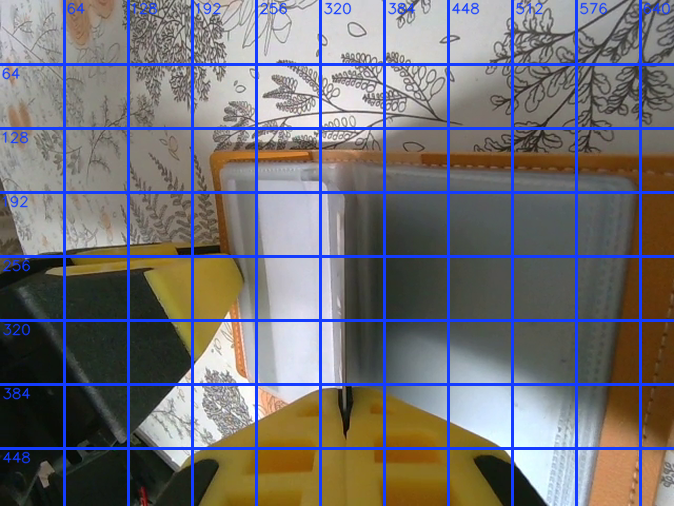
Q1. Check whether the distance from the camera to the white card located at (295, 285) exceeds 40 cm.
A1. nope

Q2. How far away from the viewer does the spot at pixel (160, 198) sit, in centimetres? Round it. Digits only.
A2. 22

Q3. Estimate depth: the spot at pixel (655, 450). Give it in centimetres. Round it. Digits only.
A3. 8

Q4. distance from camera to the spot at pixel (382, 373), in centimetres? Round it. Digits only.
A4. 13

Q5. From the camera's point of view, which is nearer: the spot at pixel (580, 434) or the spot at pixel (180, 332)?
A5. spot at pixel (580, 434)

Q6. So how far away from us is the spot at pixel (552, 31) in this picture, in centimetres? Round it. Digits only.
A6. 8

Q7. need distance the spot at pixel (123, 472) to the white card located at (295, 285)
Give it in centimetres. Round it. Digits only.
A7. 33

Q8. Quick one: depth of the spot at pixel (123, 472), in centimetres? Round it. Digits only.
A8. 36

